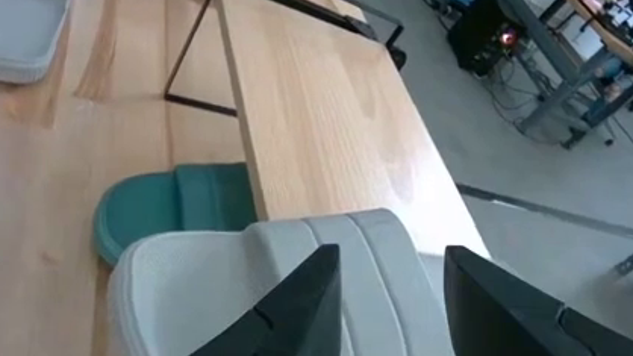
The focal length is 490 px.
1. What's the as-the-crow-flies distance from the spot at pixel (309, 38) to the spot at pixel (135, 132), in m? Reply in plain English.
The direct distance between the spot at pixel (309, 38) and the spot at pixel (135, 132) works out to 0.190 m.
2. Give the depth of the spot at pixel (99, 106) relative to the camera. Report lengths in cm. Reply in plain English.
Along the camera's viewing axis, the spot at pixel (99, 106) is 48.9 cm out.
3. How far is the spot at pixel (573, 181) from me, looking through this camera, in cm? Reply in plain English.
Seen from the camera, the spot at pixel (573, 181) lies at a depth of 329.3 cm.
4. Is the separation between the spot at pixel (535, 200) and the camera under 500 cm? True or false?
True.
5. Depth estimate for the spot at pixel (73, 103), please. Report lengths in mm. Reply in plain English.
Seen from the camera, the spot at pixel (73, 103) lies at a depth of 476 mm.
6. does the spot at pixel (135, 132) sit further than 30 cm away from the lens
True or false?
True.
